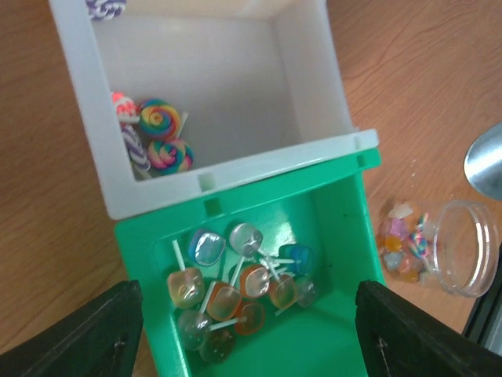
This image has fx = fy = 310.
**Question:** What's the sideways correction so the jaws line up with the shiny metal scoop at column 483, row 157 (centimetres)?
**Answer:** 12.1 cm to the right

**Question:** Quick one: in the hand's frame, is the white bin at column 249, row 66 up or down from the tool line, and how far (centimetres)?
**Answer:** 5.9 cm up

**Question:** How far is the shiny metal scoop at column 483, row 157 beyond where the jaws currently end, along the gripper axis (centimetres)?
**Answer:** 7.8 cm

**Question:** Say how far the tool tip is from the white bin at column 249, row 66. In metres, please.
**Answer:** 0.178 m

